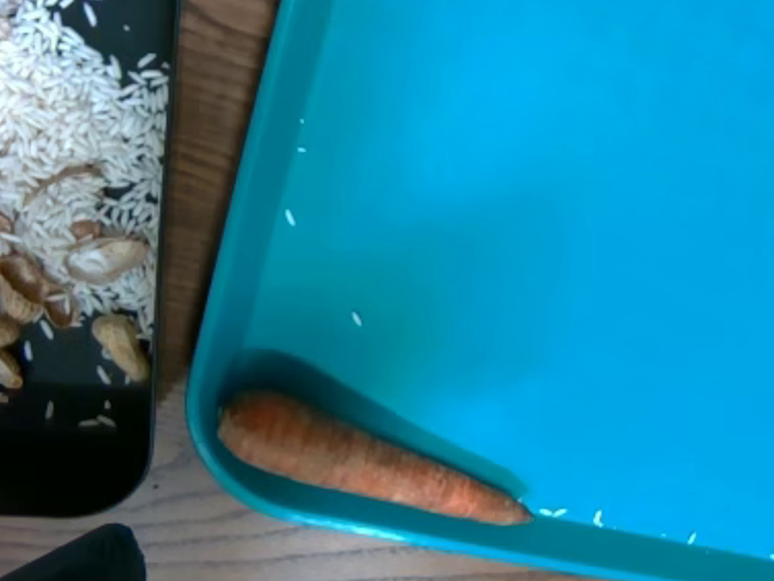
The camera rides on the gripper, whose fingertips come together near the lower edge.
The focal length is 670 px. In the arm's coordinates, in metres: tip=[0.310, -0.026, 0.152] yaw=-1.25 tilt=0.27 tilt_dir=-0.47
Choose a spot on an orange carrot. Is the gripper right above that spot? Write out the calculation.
Orange carrot: pixel (370, 458)
Spot straight below the gripper: (376, 305)
Gap right in the image ≈ -0.005 m
Gap up in the image ≈ -0.052 m
Image right, in the arm's axes = (cos(yaw), sin(yaw)) = (cos(-1.25), sin(-1.25)) = (0.315, -0.949)
Image up, in the arm's axes = (-sin(yaw), cos(yaw)) = (0.949, 0.315)
Move = gap right × image right + gap up × image up = -0.005 × (0.315, -0.949) + (-0.052) × (0.949, 0.315) = (-0.051, -0.012) m
New position = tip + move = (0.310, -0.026) + (-0.051, -0.012) = (0.259, -0.038) m
Length of the move = √((-0.051)² + (-0.012)²) = 0.052 m
Lined up (within 0.02 m)? 0.052 ≥ 0.02, so no
